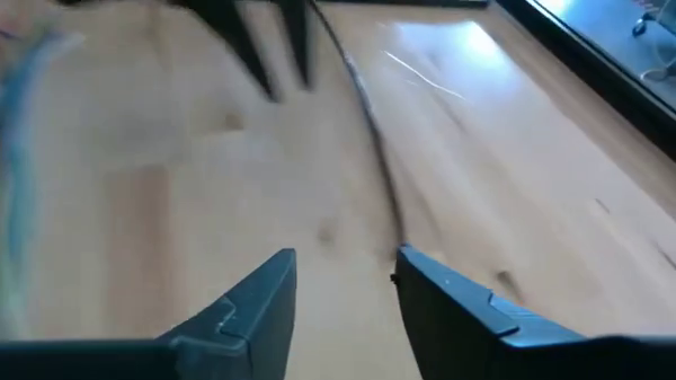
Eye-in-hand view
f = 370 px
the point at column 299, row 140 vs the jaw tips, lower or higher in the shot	higher
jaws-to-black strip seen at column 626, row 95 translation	10.3 in right / 1.3 in up / 9.3 in forward
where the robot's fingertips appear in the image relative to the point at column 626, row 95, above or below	below
